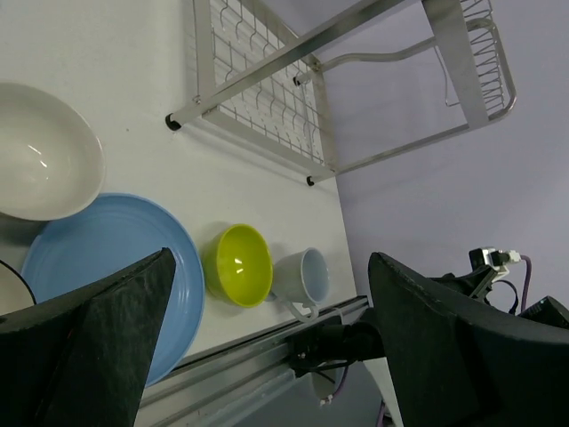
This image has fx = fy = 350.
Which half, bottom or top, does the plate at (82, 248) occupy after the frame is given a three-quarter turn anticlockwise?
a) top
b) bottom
a) top
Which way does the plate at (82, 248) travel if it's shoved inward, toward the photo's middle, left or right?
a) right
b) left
a) right
